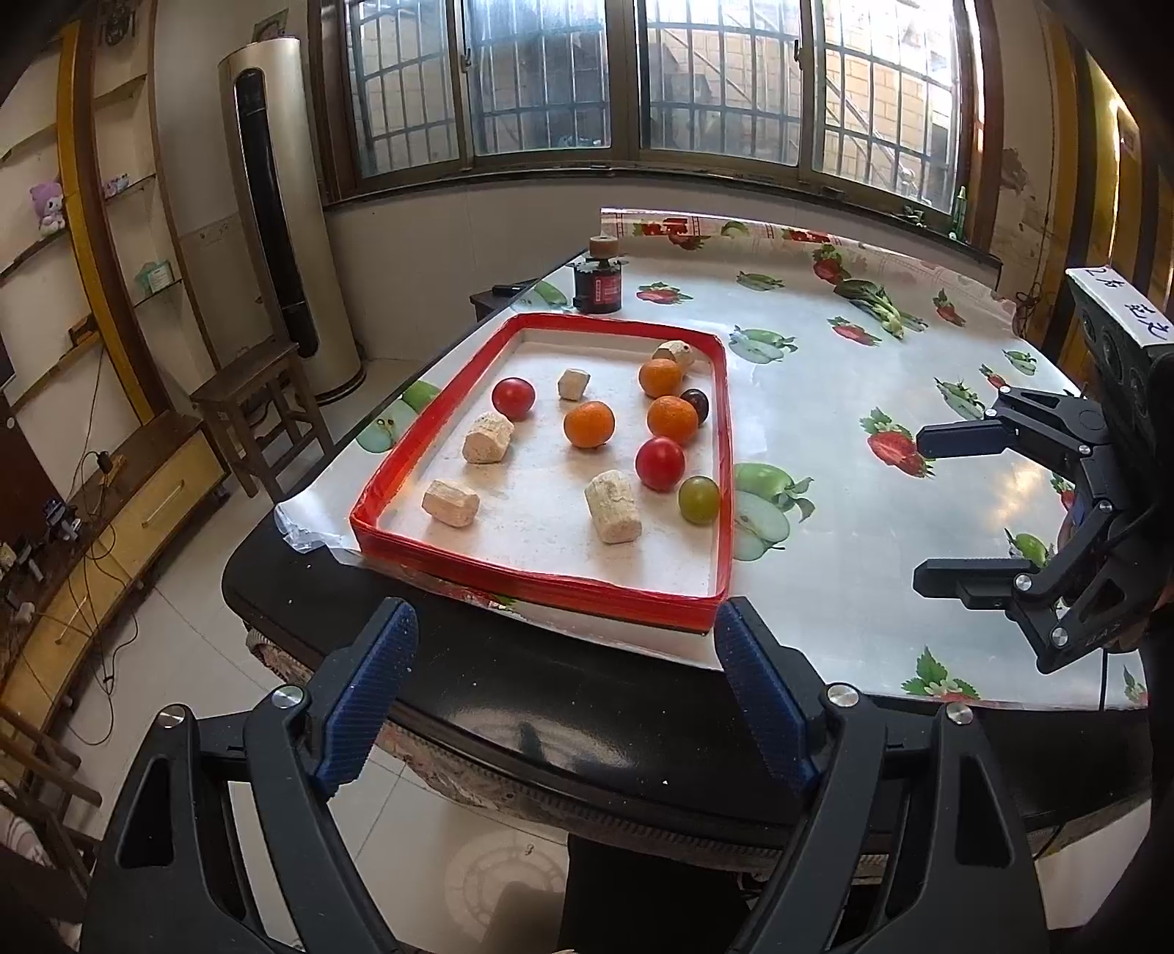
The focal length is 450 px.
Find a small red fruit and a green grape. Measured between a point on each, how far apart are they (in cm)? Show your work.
Small red fruit: at (662, 459), depth ≈ 26.7 cm
Green grape: at (698, 498), depth ≈ 25.1 cm
Difference in the image plane ≈ 3.0 cm
Depth difference = 26.7 - 25.1 = 1.6 cm
Distance = √(difference in the image plane² + depth difference²) = √(3.0² + 1.6²) = 3.4 cm
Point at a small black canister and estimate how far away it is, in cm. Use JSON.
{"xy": [596, 276], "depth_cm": 48.2}
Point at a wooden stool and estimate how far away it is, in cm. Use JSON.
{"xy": [258, 369], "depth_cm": 120.3}
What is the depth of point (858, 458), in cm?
30.2
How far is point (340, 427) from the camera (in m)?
1.704
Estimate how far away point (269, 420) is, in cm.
178.8
